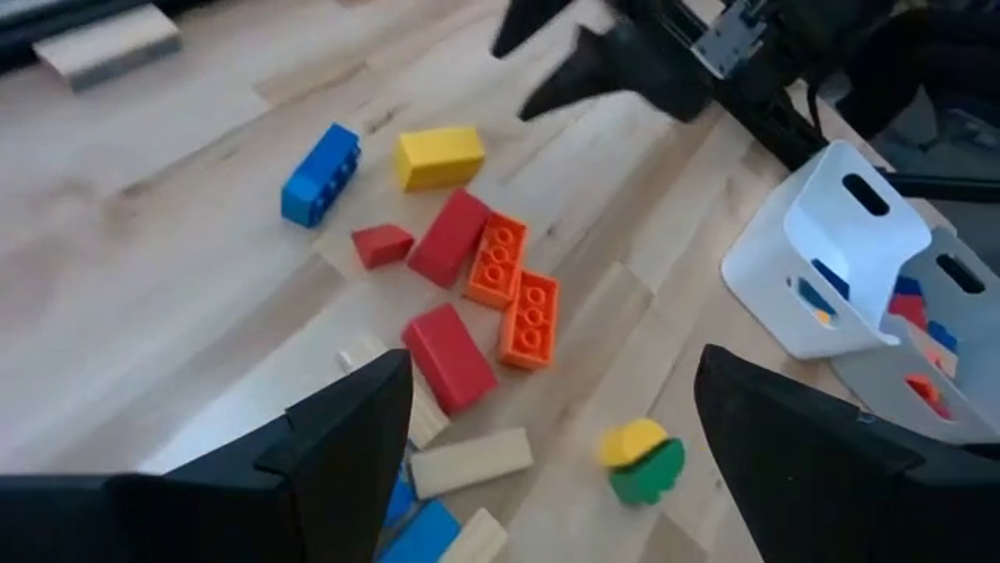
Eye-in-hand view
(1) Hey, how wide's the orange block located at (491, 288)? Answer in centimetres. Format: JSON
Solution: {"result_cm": 3.1}
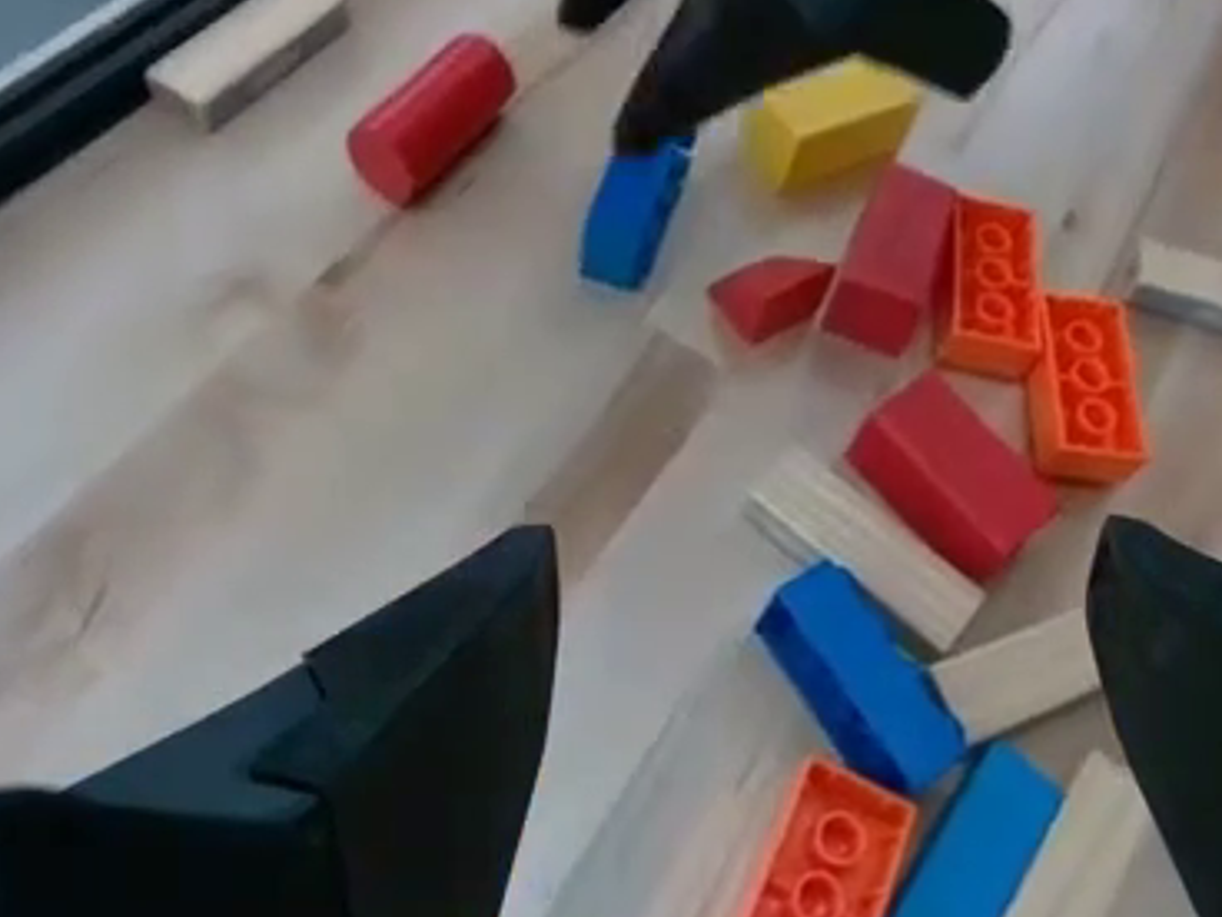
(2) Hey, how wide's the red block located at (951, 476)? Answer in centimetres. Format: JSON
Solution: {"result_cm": 4.0}
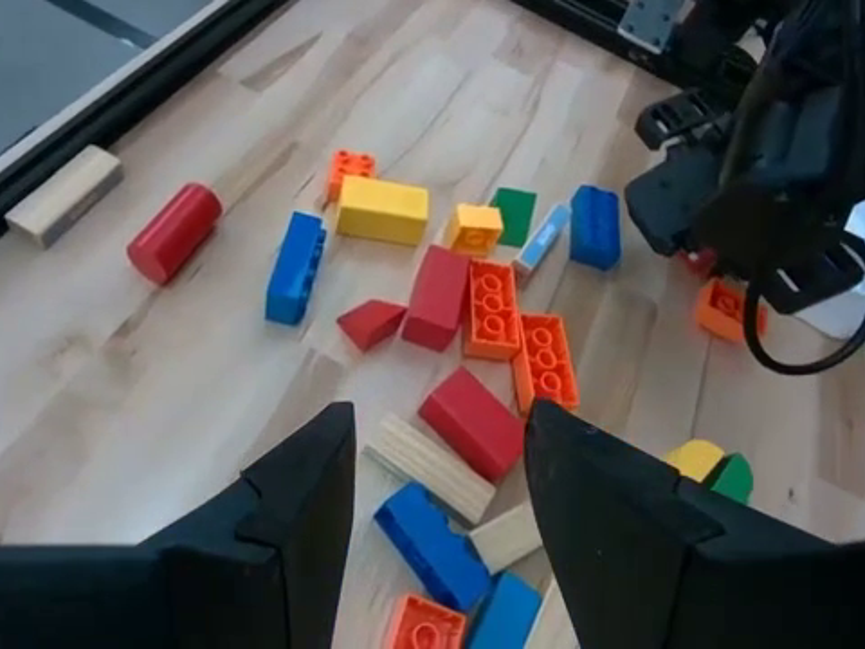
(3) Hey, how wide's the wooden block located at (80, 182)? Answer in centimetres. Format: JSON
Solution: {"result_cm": 2.9}
